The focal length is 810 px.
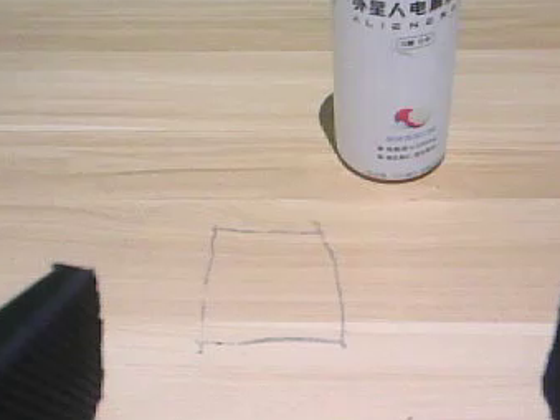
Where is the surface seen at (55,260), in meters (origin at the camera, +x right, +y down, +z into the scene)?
(-0.116, 0.026, 0.436)

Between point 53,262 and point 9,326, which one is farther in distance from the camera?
point 53,262

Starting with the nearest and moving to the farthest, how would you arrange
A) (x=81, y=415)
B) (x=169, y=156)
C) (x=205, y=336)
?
1. (x=81, y=415)
2. (x=205, y=336)
3. (x=169, y=156)

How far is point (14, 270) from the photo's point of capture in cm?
43.3

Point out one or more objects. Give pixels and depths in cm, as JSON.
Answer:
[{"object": "pencilled square", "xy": [271, 286], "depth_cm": 41.3}]

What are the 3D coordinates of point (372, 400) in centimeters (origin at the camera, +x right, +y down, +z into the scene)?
(4.1, 8.4, 36.6)

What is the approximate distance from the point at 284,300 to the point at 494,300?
0.103 m

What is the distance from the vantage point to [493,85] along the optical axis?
513 mm

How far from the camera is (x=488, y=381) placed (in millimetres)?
368

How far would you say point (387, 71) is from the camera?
0.397 m

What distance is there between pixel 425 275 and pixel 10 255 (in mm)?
216

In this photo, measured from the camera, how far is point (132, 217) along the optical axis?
0.454 m

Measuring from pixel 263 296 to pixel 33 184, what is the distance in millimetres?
159

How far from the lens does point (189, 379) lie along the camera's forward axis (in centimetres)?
38.1

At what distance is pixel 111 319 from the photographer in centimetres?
40.7

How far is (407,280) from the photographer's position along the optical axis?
41.0 cm

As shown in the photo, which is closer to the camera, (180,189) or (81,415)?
(81,415)

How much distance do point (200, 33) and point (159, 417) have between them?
0.979ft
